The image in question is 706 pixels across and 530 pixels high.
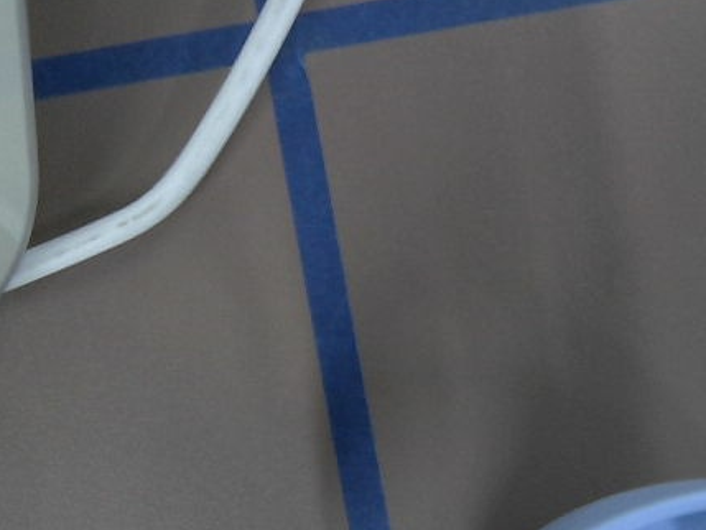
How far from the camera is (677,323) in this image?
0.190 metres

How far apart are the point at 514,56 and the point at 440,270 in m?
0.056

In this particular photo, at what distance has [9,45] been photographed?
0.519 feet

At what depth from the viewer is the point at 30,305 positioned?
7.47 inches

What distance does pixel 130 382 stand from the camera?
190mm

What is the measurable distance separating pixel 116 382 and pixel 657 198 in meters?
0.142

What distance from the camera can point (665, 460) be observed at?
0.620ft

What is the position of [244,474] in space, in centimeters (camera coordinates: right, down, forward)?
(-2.7, 5.2, 18.9)

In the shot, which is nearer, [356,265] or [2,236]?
[2,236]

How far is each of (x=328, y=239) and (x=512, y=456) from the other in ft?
0.233

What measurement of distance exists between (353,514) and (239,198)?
0.274 feet

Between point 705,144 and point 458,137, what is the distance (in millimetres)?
62

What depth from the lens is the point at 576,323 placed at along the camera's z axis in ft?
0.622

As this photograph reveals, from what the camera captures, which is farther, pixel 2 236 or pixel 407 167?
pixel 407 167

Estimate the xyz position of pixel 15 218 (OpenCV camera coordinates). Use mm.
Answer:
(-70, -10, 160)

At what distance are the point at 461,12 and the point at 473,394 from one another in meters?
0.095

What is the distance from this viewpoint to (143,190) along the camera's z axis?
190mm

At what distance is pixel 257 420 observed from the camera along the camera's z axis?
0.621 feet

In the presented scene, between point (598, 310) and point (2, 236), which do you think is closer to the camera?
point (2, 236)

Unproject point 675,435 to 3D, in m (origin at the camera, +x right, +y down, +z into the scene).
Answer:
(0.081, 0.043, 0.189)

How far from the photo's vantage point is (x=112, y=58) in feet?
0.626
